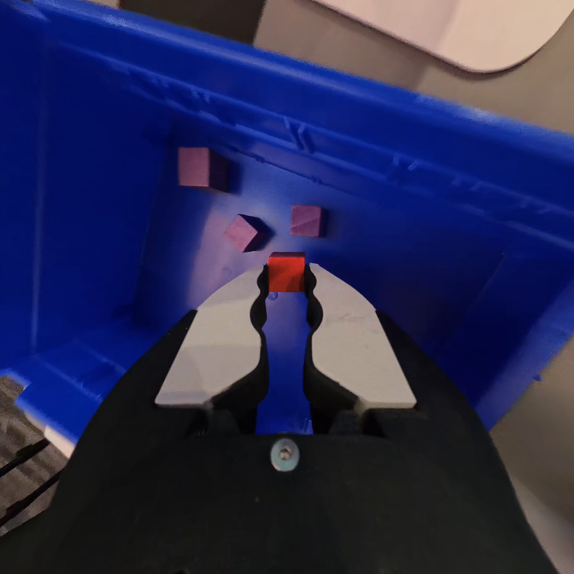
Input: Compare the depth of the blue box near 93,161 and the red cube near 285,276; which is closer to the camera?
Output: The red cube, by the look of it.
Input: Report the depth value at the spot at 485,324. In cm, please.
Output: Around 14.5 centimeters.
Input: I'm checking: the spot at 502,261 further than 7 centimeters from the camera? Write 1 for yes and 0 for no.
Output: 1
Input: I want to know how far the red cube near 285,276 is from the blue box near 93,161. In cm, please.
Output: roughly 15.1 centimeters
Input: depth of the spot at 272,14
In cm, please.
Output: The camera is 16.0 centimeters from the spot at 272,14.
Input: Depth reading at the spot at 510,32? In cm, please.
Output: It's 12.8 centimeters away.
